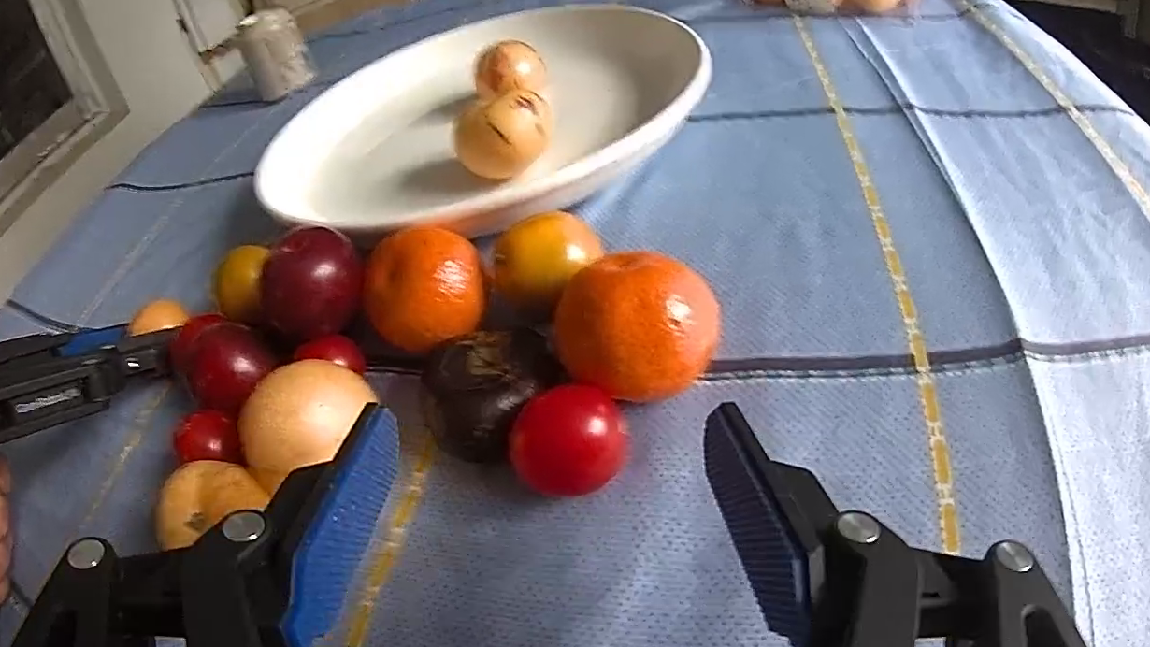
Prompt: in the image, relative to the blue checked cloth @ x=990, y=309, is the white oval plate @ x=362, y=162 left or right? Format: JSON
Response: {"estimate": "left"}

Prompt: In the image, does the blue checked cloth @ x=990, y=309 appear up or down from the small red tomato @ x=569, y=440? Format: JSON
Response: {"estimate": "up"}

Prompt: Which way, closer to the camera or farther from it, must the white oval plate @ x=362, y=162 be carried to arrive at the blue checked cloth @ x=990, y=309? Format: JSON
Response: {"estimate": "closer"}

